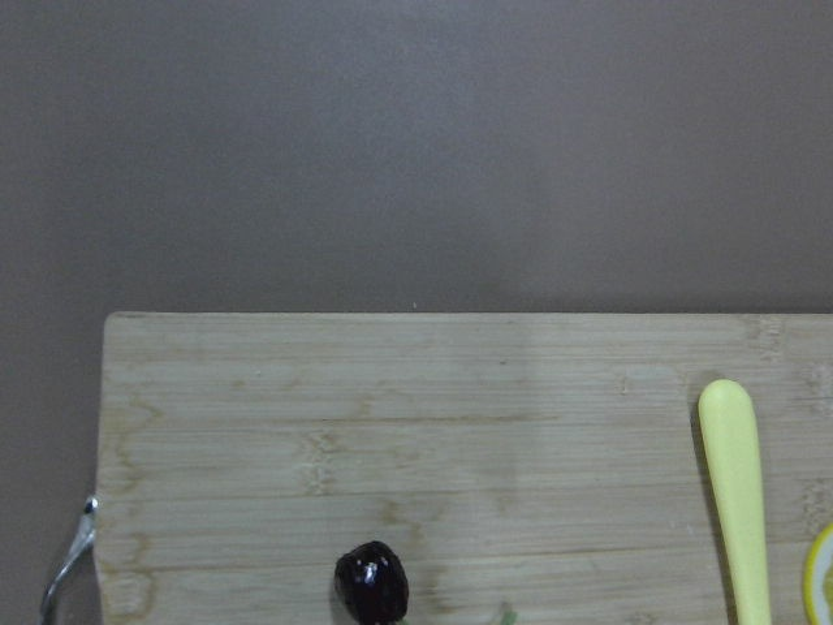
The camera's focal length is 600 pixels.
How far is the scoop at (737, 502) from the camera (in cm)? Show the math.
Actual size: about 1.8 cm
Endpoints: (715, 506), (762, 499)
Apparent size = sqrt((762 - 715)^2 + (506 - 499)^2) = 48 px
Distance = focal length * actual size / apparent size = 600 * 1.8 / 48 = 22.5 cm
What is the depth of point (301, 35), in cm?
24.5
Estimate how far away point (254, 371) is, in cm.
20.9
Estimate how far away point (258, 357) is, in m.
0.210
